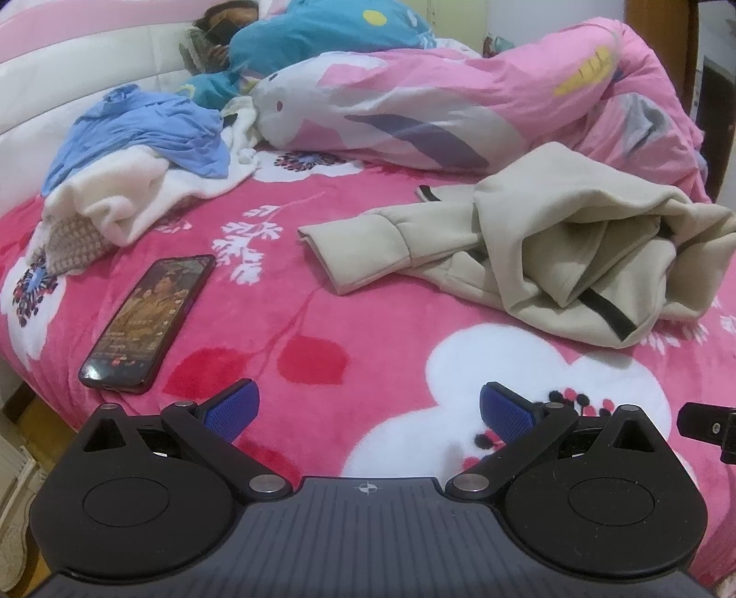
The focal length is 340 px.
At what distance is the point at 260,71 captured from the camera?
21.65 inches

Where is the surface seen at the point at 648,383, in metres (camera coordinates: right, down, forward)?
(0.208, 0.064, 0.182)

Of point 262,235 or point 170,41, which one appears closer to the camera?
point 262,235

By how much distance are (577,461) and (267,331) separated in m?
0.203

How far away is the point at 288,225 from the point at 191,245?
10.7 centimetres

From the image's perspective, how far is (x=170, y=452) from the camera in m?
0.079

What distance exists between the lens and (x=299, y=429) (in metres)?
0.170

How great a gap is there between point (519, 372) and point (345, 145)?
18.62 inches

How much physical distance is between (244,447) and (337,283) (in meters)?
0.135

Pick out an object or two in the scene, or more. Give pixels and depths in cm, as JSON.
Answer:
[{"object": "hoodie", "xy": [552, 258], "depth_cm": 22.1}, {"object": "pink flower blanket", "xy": [322, 331], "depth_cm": 22.8}, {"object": "phone", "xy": [147, 322], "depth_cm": 21.6}]

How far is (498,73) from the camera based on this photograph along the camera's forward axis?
15.50 inches

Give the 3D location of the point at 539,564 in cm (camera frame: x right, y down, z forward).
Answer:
(2.7, 4.2, 3.6)

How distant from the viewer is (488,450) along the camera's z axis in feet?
0.522

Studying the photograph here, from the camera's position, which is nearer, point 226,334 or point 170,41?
point 226,334

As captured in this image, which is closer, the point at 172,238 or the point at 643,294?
the point at 643,294

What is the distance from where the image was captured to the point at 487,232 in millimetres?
242

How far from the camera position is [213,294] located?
0.252 meters

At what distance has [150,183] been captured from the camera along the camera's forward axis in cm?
31.3
